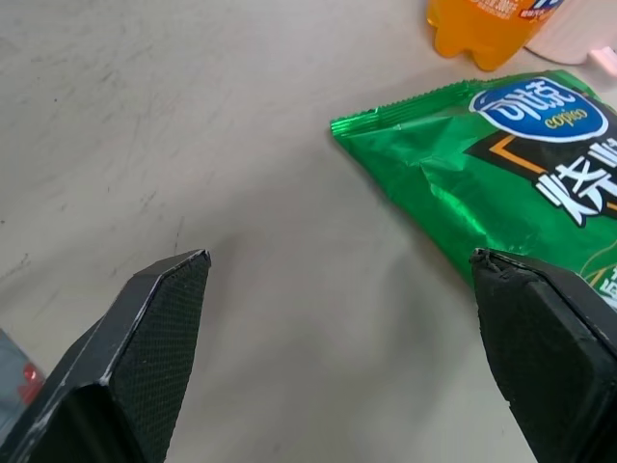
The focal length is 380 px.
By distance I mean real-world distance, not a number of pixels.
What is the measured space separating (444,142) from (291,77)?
0.234 feet

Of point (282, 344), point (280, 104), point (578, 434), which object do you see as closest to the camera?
point (578, 434)

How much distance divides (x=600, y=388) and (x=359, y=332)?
71 millimetres

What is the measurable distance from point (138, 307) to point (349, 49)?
16.3 centimetres

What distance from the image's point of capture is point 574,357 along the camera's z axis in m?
0.060

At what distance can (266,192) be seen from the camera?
0.137 metres

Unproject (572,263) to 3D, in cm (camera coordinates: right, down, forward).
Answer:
(8.5, 1.0, 11.8)

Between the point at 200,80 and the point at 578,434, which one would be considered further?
the point at 200,80

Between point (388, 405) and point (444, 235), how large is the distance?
0.193ft

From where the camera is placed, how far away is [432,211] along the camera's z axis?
132mm

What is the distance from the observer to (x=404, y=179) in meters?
0.137

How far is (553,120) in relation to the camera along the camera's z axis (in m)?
0.144

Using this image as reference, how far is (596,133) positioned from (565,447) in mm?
126

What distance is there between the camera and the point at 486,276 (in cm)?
8.8

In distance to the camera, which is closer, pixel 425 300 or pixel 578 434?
pixel 578 434

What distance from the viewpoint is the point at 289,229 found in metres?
0.133

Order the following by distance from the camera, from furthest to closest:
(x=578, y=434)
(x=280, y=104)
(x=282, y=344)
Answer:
(x=280, y=104) > (x=282, y=344) > (x=578, y=434)

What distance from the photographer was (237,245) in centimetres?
12.6

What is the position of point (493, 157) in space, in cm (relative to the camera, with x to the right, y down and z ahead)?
(6.7, -2.6, 13.4)

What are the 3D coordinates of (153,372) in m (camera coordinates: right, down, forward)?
(-0.026, 0.025, 0.066)

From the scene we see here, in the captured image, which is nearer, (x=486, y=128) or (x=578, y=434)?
(x=578, y=434)

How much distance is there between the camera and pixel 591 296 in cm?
6.4

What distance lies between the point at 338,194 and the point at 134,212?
0.235ft
